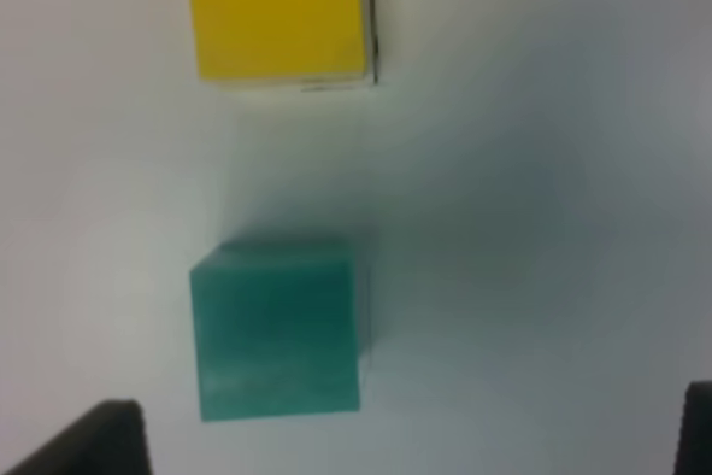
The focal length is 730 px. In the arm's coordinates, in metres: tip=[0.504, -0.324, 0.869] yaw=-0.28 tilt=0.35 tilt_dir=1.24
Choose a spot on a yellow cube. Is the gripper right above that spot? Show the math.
Yellow cube: at (277, 12)
Where the gripper would land: (373, 329)
Error right in the image ≈ -0.025 m
Error up in the image ≈ 0.082 m
Image right, in the arm's axes = (cos(yaw), sin(yaw)) = (cos(-0.28), sin(-0.28)) = (0.961, -0.276)
Image up, in the arm's axes = (-sin(yaw), cos(yaw)) = (0.276, 0.961)
Move = error right · image right + error up · image up = -0.025 · (0.961, -0.276) + 0.082 · (0.276, 0.961) = (-0.001, 0.086) m
Target = tip + move = (0.504, -0.324) + (-0.001, 0.086) = (0.503, -0.238) m
Distance to move = √((-0.001)² + 0.086²) = 0.086 m
Lined up (within 0.02 m)? 0.086 ≥ 0.02, so no
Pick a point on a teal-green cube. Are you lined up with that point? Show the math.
Teal-green cube: at (277, 328)
Where the gripper would land: (373, 329)
Error right in the image ≈ -0.025 m
Error up in the image ≈ 0.004 m
Image right, in the arm's axes = (cos(yaw), sin(yaw)) = (cos(-0.28), sin(-0.28)) = (0.961, -0.276)
Image up, in the arm's axes = (-sin(yaw), cos(yaw)) = (0.276, 0.961)
Move = error right · image right + error up · image up = -0.025 · (0.961, -0.276) + 0.004 · (0.276, 0.961) = (-0.023, 0.011) m
Target = tip + move = (0.504, -0.324) + (-0.023, 0.011) = (0.481, -0.313) m
Distance to move = √((-0.023)² + 0.011²) = 0.025 m
Lined up (within 0.02 m)? 0.025 ≥ 0.02, so no
